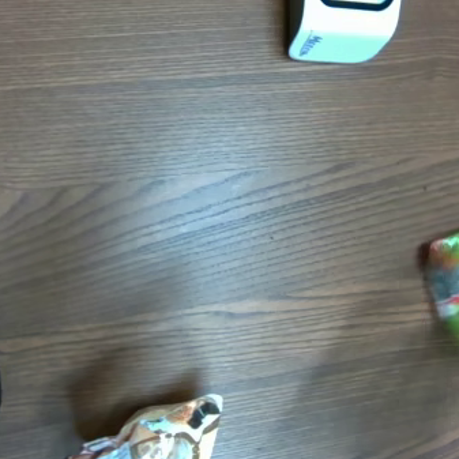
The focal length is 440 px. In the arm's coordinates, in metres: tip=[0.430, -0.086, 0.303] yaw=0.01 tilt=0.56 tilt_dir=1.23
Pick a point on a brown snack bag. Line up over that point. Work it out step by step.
Brown snack bag: at (146, 440)
Spot straight below the gripper: (152, 280)
Gap right in the image ≈ -0.006 m
Gap up in the image ≈ -0.117 m
Image right, in the arm's axes = (cos(yaw), sin(yaw)) = (cos(0.01), sin(0.01)) = (1.000, 0.010)
Image up, in the arm's axes = (-sin(yaw), cos(yaw)) = (-0.010, 1.000)
Move = gap right · image right + gap up · image up = -0.006 · (1.000, 0.010) + (-0.117) · (-0.010, 1.000) = (-0.005, -0.117) m
New position = tip + move = (0.430, -0.086) + (-0.005, -0.117) = (0.425, -0.203) m
Length of the move = √((-0.005)² + (-0.117)²) = 0.117 m
Lined up before moving (within 0.02 m)? 0.117 ≥ 0.02, so no
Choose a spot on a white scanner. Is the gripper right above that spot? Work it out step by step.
White scanner: at (346, 18)
Spot straight below the gripper: (152, 280)
Gap right in the image ≈ 0.154 m
Gap up in the image ≈ 0.227 m
Image right, in the arm's axes = (cos(yaw), sin(yaw)) = (cos(0.01), sin(0.01)) = (1.000, 0.010)
Image up, in the arm's axes = (-sin(yaw), cos(yaw)) = (-0.010, 1.000)
Move = gap right · image right + gap up · image up = 0.154 · (1.000, 0.010) + 0.227 · (-0.010, 1.000) = (0.152, 0.229) m
New position = tip + move = (0.430, -0.086) + (0.152, 0.229) = (0.582, 0.143) m
Length of the move = √(0.152² + 0.229²) = 0.275 m
Lined up (within 0.02 m)? 0.275 ≥ 0.02, so no
